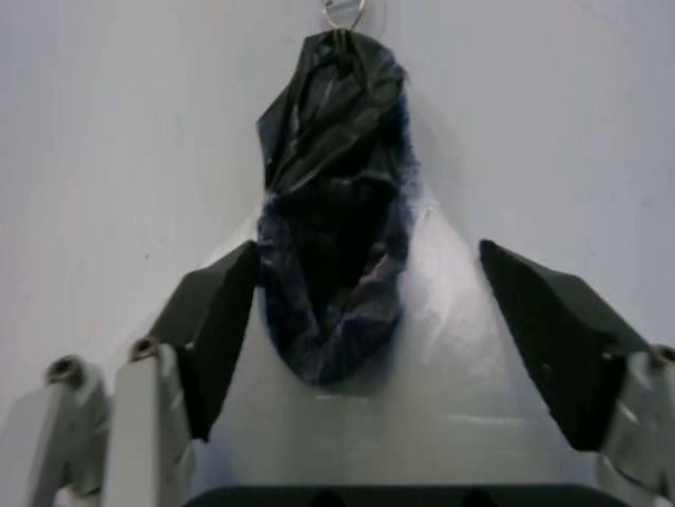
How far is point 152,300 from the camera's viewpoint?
0.660ft

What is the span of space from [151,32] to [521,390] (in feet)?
0.82

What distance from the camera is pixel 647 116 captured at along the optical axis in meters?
0.14

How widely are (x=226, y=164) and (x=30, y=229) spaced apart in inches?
6.16

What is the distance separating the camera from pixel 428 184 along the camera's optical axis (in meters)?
0.16

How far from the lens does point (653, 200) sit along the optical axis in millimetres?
136

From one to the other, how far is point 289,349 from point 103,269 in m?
0.15

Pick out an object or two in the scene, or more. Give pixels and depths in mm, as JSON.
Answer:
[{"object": "dark bunched handles", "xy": [334, 254], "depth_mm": 142}]

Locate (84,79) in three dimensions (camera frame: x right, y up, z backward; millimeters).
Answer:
(-169, 90, -229)

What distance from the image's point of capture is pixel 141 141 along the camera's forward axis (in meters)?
0.21

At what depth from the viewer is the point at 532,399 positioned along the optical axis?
0.385ft

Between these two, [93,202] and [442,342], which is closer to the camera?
[442,342]

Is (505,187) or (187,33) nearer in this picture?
(505,187)

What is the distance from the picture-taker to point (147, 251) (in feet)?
0.67

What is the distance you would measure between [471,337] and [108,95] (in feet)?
0.80

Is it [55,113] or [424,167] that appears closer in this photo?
[424,167]

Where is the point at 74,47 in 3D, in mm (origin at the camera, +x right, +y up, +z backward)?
(-180, 108, -234)

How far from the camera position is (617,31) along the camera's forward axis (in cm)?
14.3
